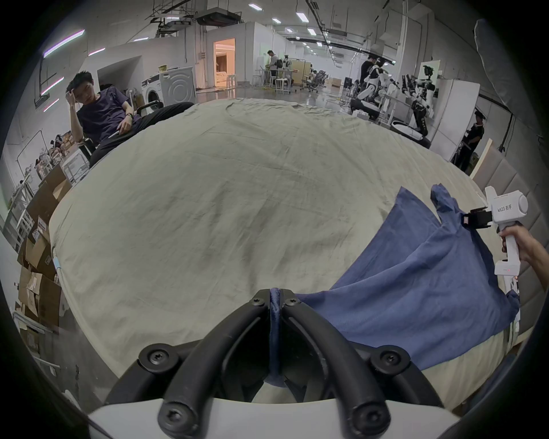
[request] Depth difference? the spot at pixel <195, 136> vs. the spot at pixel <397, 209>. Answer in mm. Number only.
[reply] 150
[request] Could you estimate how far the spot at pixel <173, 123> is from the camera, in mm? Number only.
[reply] 515
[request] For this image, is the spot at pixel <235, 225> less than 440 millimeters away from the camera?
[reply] yes
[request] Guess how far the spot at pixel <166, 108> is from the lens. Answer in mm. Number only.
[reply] 687
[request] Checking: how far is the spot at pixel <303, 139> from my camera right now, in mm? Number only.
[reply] 395
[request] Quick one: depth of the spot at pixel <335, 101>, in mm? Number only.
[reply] 3715
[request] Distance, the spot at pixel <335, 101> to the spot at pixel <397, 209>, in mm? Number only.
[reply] 5142
